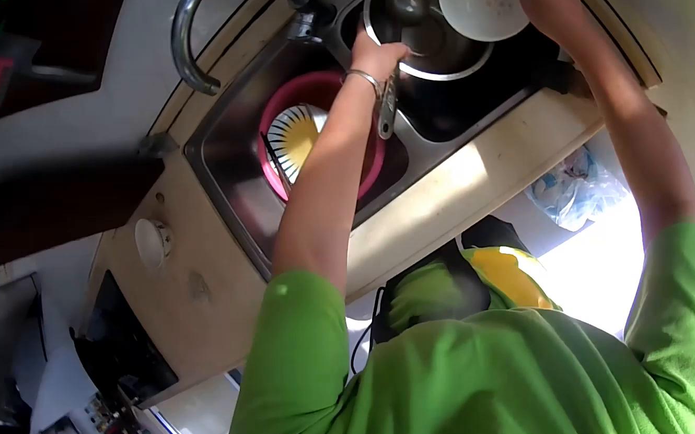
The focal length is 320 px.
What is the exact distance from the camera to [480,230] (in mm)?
915

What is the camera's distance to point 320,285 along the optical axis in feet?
0.817

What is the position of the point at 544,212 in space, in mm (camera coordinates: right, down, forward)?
(592, -9, 844)

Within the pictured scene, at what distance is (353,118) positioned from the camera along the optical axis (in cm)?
32.6

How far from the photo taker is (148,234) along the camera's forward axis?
2.100ft

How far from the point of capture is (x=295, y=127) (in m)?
0.711

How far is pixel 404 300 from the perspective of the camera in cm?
46.2

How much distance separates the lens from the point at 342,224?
1.025 ft

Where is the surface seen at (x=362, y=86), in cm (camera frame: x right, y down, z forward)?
(1.4, -14.5, 33.8)

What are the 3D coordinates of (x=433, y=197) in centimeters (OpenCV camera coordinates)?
(12.8, -2.9, 47.0)

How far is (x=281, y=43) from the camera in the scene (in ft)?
1.734

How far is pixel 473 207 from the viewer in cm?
45.0

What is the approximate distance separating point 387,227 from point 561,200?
647 millimetres

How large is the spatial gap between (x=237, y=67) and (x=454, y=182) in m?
0.445

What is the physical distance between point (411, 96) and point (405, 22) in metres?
0.206

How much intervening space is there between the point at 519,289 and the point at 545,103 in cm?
26.8
